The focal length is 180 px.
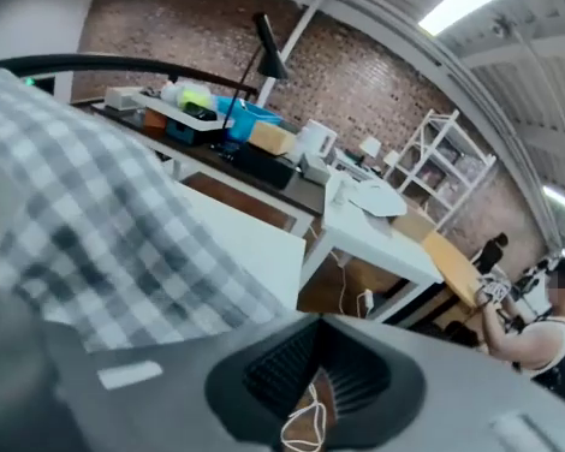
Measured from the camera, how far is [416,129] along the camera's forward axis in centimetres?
197.7

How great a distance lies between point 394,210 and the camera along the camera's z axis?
65.8 centimetres

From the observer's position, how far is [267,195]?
0.623 meters

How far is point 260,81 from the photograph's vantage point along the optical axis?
7.269 feet

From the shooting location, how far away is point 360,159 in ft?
6.062

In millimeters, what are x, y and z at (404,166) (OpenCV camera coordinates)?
(1797, -921, 2254)

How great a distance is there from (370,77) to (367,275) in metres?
2.552

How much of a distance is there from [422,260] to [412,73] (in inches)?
105.82

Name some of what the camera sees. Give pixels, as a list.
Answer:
- thin white looped thread (304, 426)

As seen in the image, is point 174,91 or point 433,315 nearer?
point 174,91

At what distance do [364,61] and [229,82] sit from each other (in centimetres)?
175.0

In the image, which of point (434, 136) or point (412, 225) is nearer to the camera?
point (412, 225)

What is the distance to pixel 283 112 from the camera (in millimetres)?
2375

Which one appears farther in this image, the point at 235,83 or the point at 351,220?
the point at 235,83

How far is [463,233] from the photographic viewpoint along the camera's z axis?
2.516 meters

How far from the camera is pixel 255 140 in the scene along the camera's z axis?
1.943 feet

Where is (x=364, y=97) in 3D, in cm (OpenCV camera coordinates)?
(104.3, -177.0, 199.5)

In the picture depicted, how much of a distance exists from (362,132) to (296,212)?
2313mm
